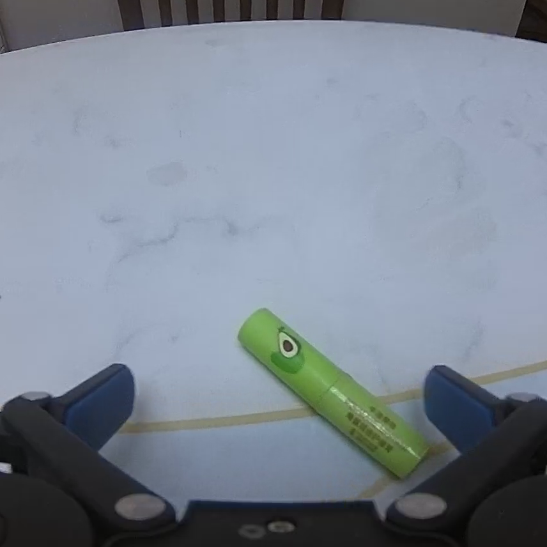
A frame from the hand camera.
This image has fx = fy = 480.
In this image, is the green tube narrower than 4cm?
Yes

